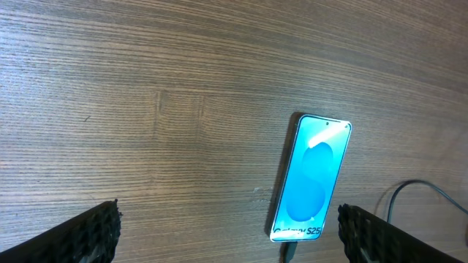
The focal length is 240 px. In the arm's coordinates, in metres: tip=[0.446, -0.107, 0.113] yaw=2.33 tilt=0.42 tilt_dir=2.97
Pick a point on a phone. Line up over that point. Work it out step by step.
Phone: at (320, 136)
Where the gripper would land: (185, 141)
Error right in the image ≈ 0.140 m
Error up in the image ≈ -0.002 m
Image right, in the arm's axes = (cos(yaw), sin(yaw)) = (cos(2.33), sin(2.33)) = (-0.688, 0.725)
Image up, in the arm's axes = (-sin(yaw), cos(yaw)) = (-0.725, -0.688)
Move = error right · image right + error up · image up = 0.140 · (-0.688, 0.725) + (-0.002) · (-0.725, -0.688) = (-0.095, 0.103) m
Goal = tip + move = (0.446, -0.107) + (-0.095, 0.103) = (0.351, -0.004) m
Distance to move = √((-0.095)² + 0.103²) = 0.140 m
Lined up already (within 0.02 m)? 0.140 ≥ 0.02, so no
